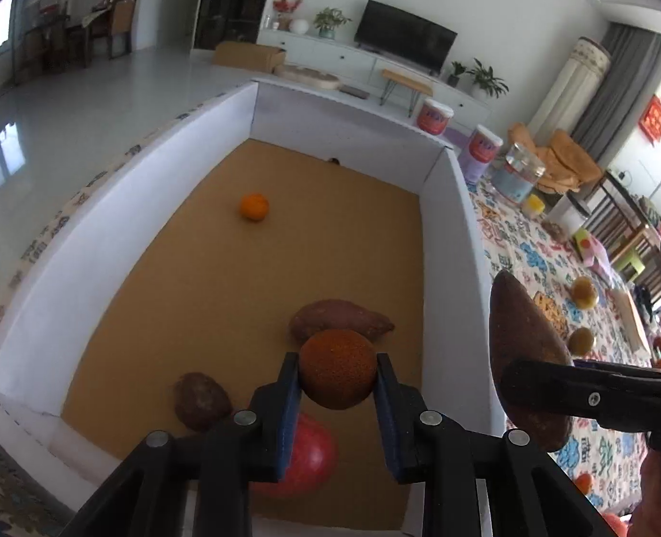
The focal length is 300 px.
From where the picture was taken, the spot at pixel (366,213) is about 38.2 centimeters away.
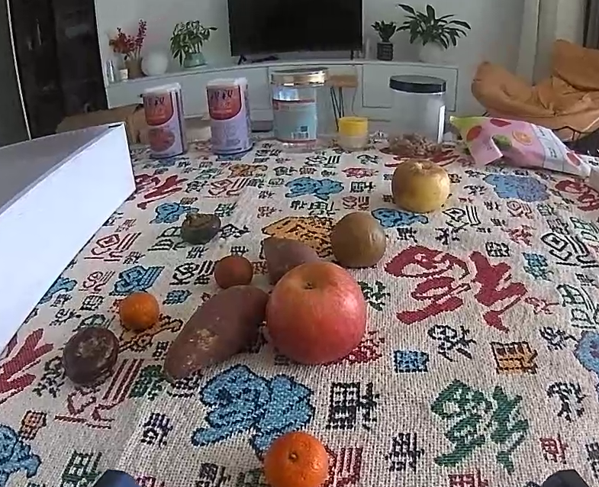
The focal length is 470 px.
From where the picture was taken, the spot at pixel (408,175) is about 49.4 centimeters away.
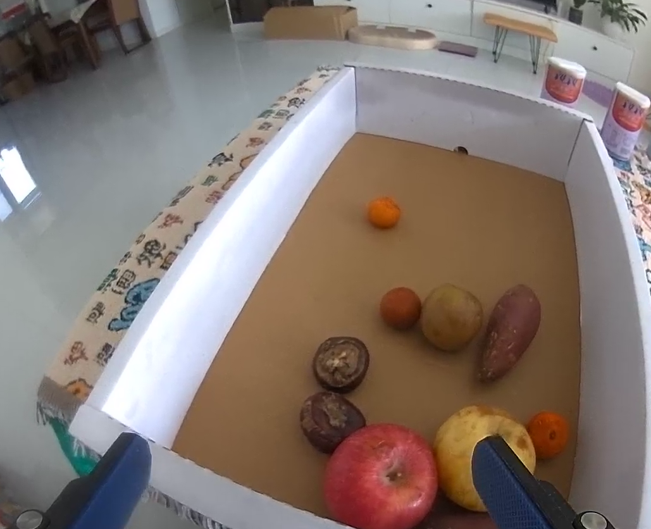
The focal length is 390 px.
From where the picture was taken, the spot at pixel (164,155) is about 164.9 centimeters away.
